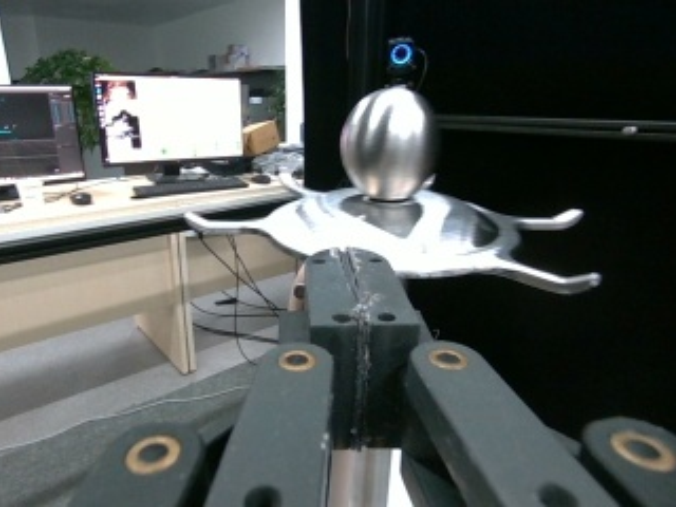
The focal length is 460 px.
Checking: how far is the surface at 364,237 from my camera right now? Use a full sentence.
Looking through the camera, the surface at 364,237 is about 0.14 meters away.

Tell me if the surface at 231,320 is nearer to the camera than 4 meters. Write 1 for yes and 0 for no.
1

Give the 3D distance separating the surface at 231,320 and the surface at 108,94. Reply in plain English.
Straight-line distance, the surface at 231,320 to the surface at 108,94: 1.16 meters.

